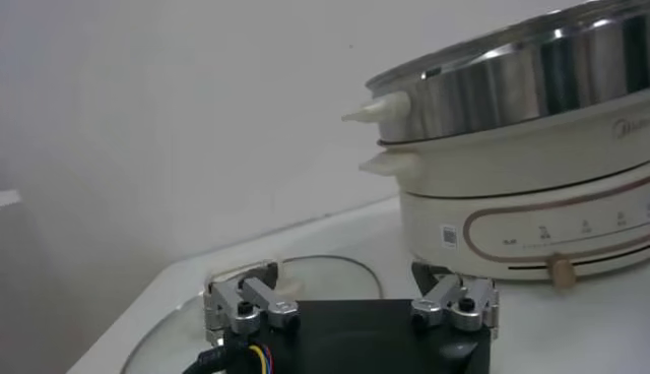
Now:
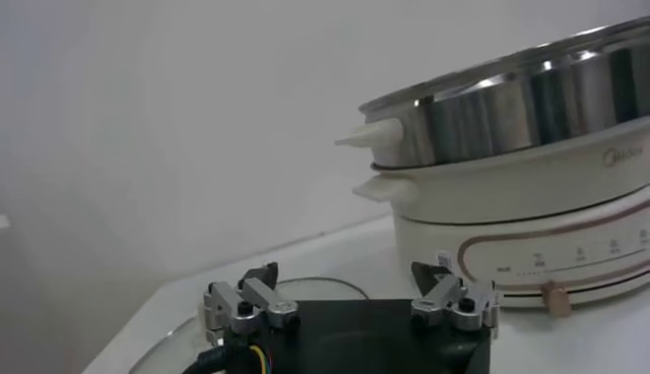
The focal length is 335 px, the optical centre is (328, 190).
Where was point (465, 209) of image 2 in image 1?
[471, 183]
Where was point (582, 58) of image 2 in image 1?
[594, 25]
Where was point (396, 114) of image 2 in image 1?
[403, 87]
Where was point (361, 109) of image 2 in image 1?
[367, 84]
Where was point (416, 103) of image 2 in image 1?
[423, 75]
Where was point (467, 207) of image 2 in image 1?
[473, 180]
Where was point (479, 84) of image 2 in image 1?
[488, 54]
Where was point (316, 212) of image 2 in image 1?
[322, 194]
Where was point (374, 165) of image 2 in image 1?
[380, 141]
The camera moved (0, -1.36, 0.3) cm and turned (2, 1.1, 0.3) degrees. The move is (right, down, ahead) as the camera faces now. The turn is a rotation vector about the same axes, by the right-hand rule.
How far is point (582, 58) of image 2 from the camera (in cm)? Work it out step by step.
Same point in image 1: (594, 25)
Lens distortion: small
With the camera's turn undone = (594, 25) rotated by (-2, -1.1, -0.3) degrees = (579, 40)
Shift in y = 40 − 58 = -18 px
Pixels from centre = 40 − 190 = -150 px
Depth = (focal length × move down − pixels from centre × move ahead) ÷ shift = (335 × (-1.36) − (-150) × 0.3) ÷ (-18) = (-455.6 − (-45)) ÷ (-18) = -410.6 ÷ (-18) = 22.8 cm
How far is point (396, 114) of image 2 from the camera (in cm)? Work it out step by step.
Same point in image 1: (403, 87)
Lens distortion: small
With the camera's turn undone = (403, 87) rotated by (-2, -1.1, -0.3) degrees = (395, 100)
Shift in y = 100 − 114 = -14 px
Pixels from centre = 100 − 190 = -90 px
Depth = (focal length × move down − pixels from centre × move ahead) ÷ shift = (335 × (-1.36) − (-90) × 0.3) ÷ (-14) = (-455.6 − (-27)) ÷ (-14) = -428.6 ÷ (-14) = 30.6 cm
